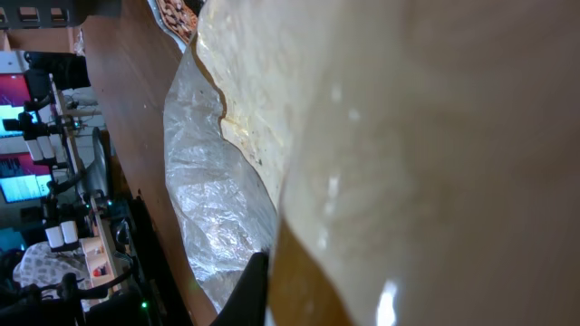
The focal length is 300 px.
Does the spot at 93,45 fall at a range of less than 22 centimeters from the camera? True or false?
false
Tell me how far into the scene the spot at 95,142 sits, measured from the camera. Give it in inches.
78.5 inches
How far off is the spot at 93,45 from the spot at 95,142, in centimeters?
177.5 centimeters
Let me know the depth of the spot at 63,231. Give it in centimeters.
165.7 centimeters
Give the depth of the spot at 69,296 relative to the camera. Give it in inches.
11.7 inches
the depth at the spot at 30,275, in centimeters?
215.3 centimeters
